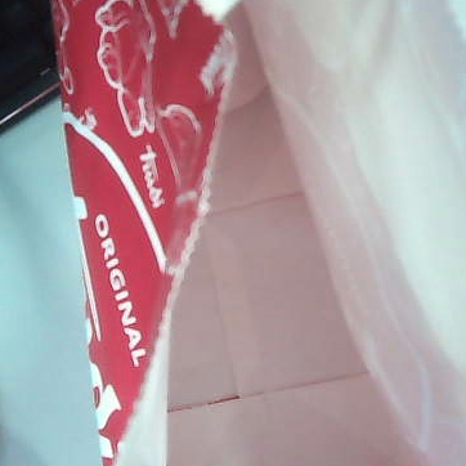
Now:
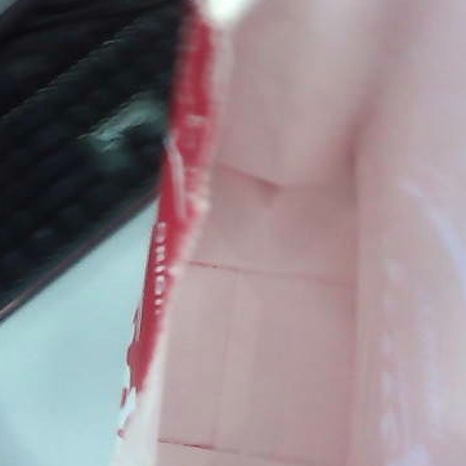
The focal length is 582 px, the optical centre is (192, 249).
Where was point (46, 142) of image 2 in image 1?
out of view
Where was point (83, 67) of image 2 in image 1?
out of view
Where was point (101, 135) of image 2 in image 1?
out of view
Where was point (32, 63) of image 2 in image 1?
out of view
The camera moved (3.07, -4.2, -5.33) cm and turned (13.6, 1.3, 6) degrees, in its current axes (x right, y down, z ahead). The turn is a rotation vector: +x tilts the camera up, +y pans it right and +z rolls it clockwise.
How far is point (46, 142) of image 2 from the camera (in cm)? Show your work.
Match in image 1: out of view, so can't triangulate
Depth: about 41.4 cm
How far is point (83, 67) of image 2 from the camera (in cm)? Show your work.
Match in image 1: out of view, so can't triangulate
Depth: about 42.7 cm
